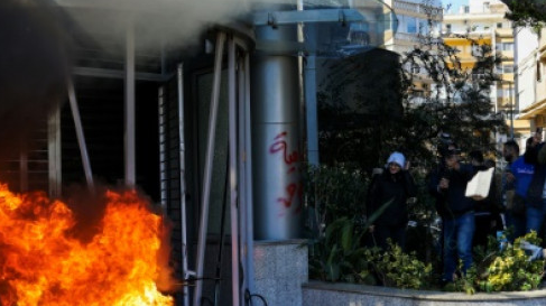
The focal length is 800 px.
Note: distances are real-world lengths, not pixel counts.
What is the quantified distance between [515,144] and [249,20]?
14.4ft

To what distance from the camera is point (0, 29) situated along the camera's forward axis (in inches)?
208

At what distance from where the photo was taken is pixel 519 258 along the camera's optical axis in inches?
321

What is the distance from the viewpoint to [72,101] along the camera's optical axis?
632cm

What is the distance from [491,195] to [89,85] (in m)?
5.31

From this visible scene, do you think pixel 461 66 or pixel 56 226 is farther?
pixel 461 66

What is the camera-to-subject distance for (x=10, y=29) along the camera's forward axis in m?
5.36

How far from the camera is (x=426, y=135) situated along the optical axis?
14.2 meters

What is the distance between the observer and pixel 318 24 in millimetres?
8090

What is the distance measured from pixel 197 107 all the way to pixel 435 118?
6636mm

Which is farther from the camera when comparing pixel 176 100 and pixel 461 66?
pixel 461 66

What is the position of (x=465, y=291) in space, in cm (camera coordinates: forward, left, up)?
(796, -191, -138)

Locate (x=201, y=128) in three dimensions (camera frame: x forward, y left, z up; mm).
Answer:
(8808, 796, 273)

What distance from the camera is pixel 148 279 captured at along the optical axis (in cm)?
596

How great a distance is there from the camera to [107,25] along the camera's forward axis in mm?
6867

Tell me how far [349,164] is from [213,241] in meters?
3.28

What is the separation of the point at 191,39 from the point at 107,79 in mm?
1971

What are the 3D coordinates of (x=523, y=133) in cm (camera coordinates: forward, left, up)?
(6186, -1920, 147)

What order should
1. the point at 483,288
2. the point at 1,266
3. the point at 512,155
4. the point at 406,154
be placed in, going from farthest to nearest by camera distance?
the point at 406,154 → the point at 512,155 → the point at 483,288 → the point at 1,266

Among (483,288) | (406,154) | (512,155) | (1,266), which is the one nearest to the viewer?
(1,266)

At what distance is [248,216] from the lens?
26.8 feet

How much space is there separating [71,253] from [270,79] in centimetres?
388
